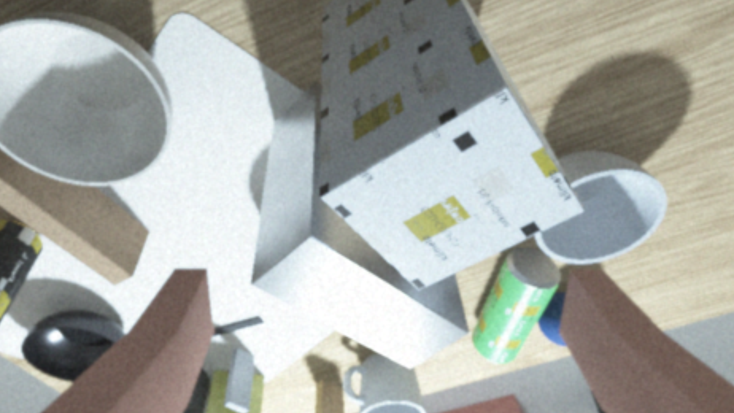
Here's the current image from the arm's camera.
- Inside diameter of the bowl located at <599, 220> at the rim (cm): 9.8 centimetres
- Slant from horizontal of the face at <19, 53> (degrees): 51 deg
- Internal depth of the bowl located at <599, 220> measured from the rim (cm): 5.2 centimetres
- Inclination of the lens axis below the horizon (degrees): 48 deg
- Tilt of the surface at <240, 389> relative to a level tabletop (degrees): 90 deg
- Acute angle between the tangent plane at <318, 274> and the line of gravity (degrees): 90 deg
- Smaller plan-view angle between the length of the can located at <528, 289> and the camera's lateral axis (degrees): 81 deg
